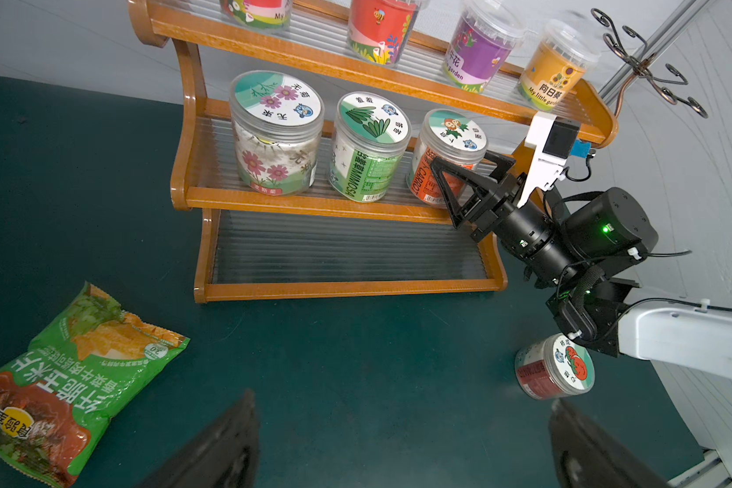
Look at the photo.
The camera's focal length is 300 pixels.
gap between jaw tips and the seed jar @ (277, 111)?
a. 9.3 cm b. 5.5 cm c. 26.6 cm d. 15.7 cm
c
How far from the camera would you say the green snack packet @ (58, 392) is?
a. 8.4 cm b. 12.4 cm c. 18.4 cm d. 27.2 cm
d
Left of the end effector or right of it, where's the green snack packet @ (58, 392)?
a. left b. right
a
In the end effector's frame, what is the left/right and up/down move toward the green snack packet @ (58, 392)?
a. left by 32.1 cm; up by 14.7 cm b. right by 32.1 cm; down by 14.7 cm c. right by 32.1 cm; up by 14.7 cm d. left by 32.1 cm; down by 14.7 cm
d
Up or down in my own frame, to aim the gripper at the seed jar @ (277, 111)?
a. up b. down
a
